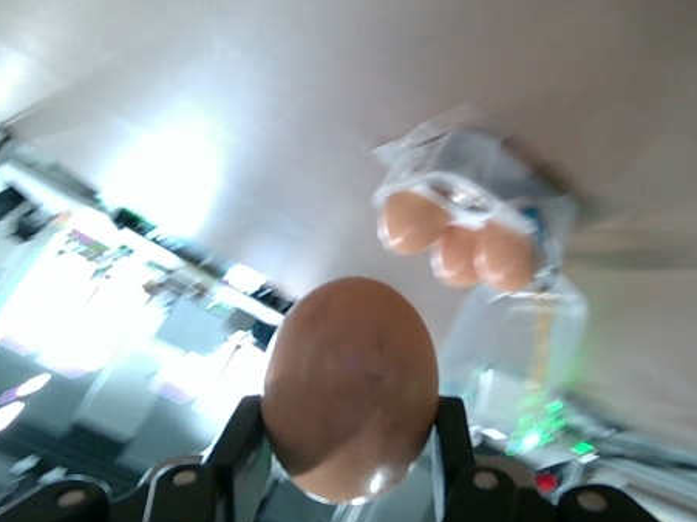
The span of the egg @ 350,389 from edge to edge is 43 mm.
